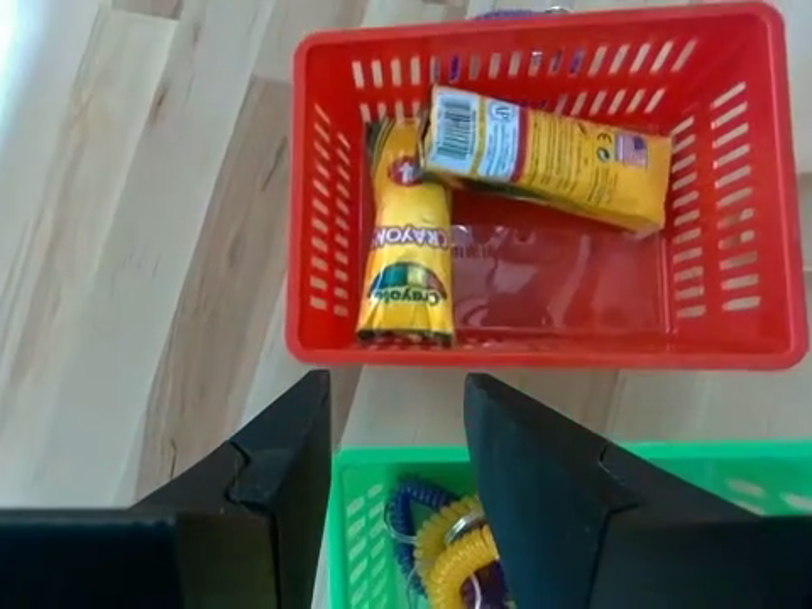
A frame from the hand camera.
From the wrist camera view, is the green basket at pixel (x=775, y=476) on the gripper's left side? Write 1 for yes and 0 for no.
0
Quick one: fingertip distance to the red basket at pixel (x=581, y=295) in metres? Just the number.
0.137
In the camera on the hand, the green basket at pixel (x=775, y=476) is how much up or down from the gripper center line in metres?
down by 0.053
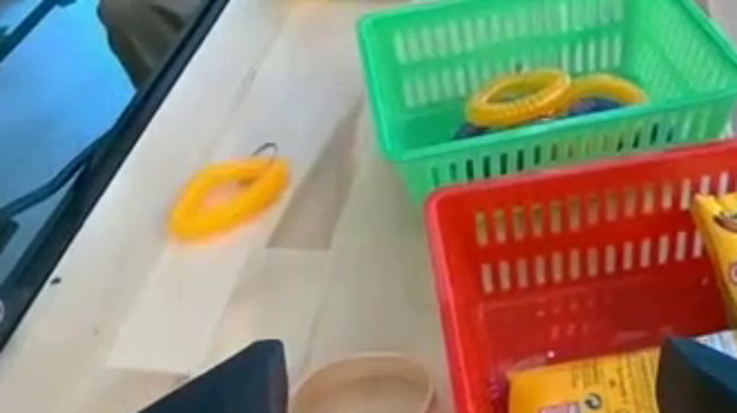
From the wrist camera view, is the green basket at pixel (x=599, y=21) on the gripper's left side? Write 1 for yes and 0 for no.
0
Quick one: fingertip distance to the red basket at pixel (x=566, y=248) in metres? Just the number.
0.178
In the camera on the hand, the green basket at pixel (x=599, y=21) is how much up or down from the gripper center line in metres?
up by 0.031
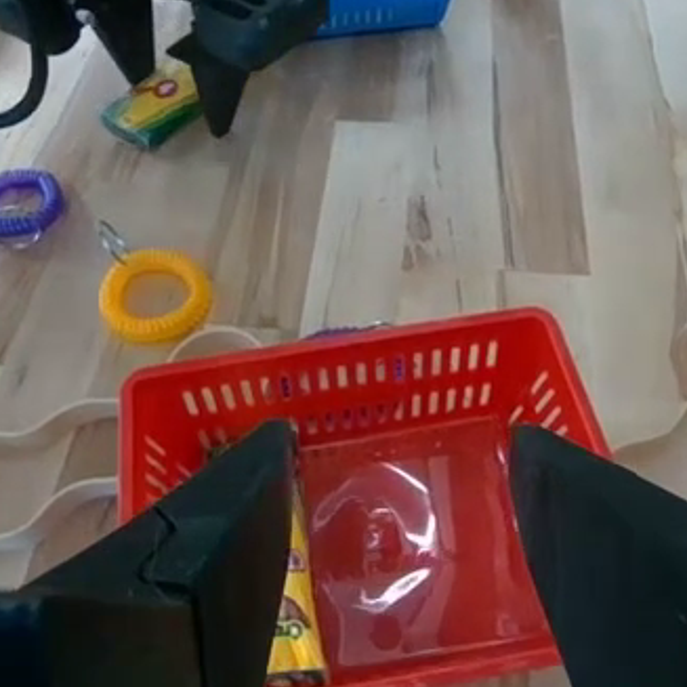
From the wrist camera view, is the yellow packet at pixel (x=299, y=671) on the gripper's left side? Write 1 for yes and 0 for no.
1
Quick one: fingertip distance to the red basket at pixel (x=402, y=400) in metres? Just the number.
0.155
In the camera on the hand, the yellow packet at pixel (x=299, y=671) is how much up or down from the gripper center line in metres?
down by 0.100
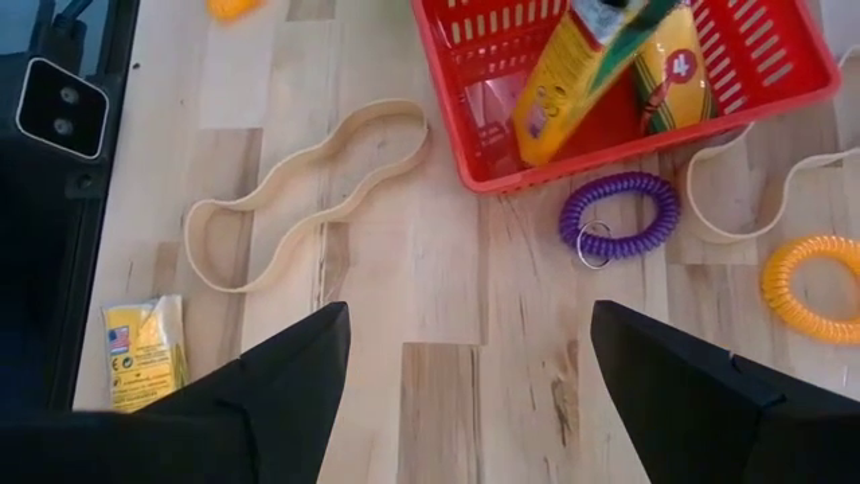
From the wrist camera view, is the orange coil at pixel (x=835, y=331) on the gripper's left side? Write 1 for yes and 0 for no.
0
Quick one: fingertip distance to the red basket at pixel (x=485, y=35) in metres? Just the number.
0.188
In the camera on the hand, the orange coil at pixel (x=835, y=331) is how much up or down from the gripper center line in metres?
down by 0.051
